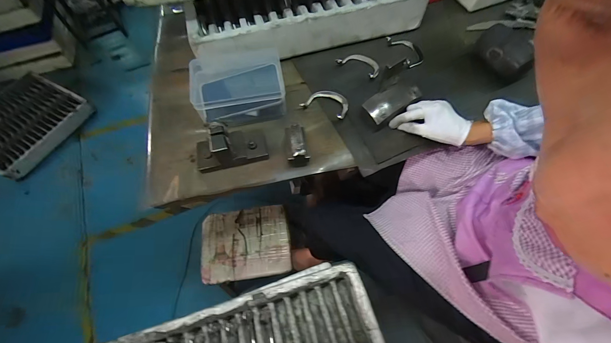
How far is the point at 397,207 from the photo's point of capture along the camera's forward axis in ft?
1.88

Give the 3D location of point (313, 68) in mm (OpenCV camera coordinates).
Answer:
(20, -244, 625)

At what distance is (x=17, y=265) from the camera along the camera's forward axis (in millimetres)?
1113

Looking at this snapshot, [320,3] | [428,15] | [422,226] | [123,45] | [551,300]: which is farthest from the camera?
[123,45]

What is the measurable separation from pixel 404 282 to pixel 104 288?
4.209ft

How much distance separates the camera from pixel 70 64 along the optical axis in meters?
1.77

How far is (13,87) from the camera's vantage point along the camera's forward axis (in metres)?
1.62

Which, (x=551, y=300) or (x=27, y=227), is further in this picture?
(x=27, y=227)

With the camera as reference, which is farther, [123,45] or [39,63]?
[123,45]

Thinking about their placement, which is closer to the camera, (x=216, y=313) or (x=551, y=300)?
(x=551, y=300)

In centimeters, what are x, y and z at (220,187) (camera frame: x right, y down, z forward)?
(-15.7, 3.0, 49.0)

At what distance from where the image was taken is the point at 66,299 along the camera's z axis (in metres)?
1.16

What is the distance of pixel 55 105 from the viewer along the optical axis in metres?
1.57

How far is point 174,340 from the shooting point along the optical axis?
523 millimetres

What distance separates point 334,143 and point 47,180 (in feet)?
5.26

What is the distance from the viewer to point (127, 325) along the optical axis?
3.962 feet

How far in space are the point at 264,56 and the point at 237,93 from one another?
10.8cm

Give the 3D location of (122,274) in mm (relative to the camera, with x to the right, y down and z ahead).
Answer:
(-821, 464, 1182)

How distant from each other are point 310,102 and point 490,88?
1.337 ft

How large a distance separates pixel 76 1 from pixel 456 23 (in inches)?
96.90

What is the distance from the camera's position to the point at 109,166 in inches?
57.65

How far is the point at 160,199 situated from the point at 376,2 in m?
0.61

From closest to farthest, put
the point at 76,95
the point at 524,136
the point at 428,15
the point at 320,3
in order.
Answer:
1. the point at 524,136
2. the point at 320,3
3. the point at 428,15
4. the point at 76,95
